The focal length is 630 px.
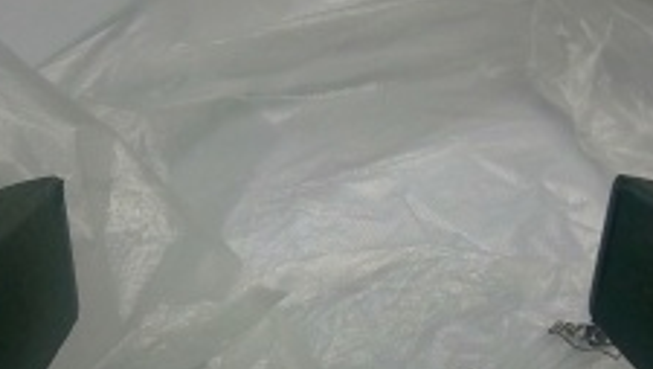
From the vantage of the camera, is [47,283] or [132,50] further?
[132,50]

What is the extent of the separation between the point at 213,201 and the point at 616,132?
0.478 ft

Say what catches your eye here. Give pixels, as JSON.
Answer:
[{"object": "crumpled clear bag", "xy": [375, 164]}]

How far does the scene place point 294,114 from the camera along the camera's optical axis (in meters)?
0.234

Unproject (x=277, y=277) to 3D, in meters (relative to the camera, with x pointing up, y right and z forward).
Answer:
(-0.027, -0.014, 0.180)

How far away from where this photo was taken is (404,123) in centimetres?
23.4

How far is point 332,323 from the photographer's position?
0.558ft

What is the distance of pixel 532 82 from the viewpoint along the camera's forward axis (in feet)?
0.831

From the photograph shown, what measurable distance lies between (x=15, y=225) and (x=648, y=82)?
0.803 ft

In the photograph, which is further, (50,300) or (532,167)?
(532,167)

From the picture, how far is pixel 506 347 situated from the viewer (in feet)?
0.552

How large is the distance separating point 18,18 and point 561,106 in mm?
226

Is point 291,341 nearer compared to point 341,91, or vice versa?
point 291,341

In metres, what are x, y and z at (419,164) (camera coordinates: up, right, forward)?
(0.007, 0.031, 0.218)

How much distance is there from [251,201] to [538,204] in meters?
0.092

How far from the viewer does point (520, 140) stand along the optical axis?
0.750 feet

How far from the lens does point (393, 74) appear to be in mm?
256

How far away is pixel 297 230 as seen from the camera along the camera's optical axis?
7.61 inches
